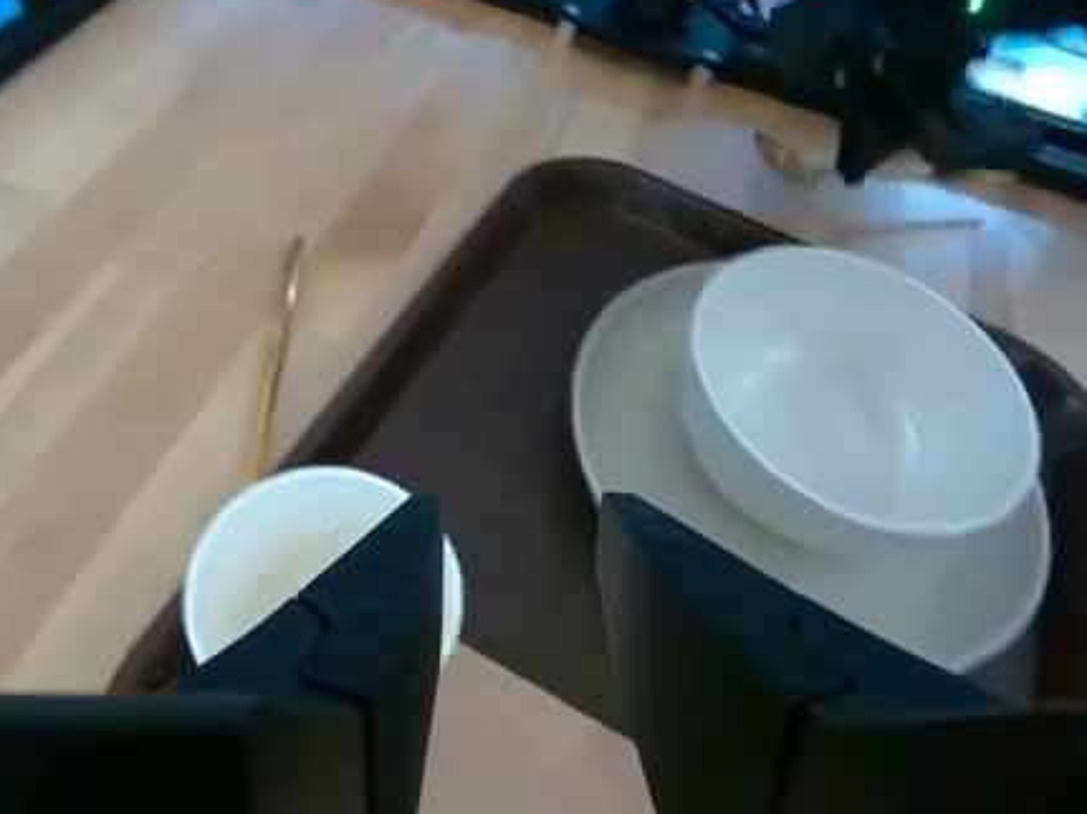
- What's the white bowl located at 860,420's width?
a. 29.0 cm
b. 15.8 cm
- b
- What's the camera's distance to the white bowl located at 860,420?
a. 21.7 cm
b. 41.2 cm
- b
